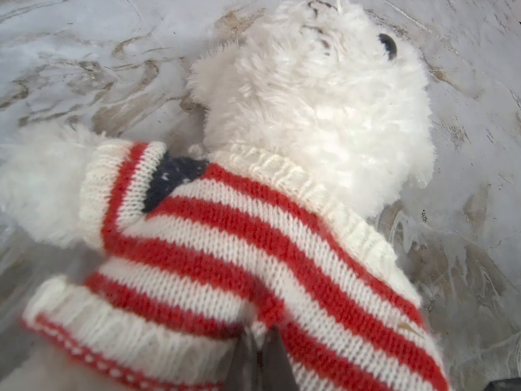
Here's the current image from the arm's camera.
EE-frame delta to the sleeve at [135, 175] (inches; use signs: + is right and up and forward) = (-1.7, +1.6, +1.4)
Up/down (gripper camera) from the gripper axis to the striped knit sweater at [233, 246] = up
the striped knit sweater side-to-side offset from the jaws (inches; positive means right) = -0.3
the striped knit sweater along-axis distance ahead of gripper (inches) = 0.5
